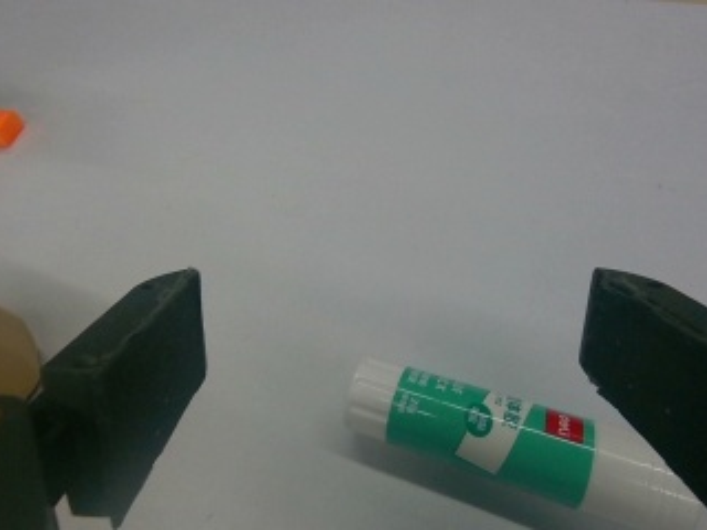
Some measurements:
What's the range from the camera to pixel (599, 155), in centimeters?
approximately 23.0 centimeters
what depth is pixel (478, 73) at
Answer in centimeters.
approximately 28.1 centimeters
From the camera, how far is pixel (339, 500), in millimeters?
approximately 152 millimeters
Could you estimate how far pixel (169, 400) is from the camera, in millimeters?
approximately 81 millimeters
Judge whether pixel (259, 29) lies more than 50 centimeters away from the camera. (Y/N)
N
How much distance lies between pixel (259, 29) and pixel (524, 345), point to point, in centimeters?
approximately 29.5 centimeters
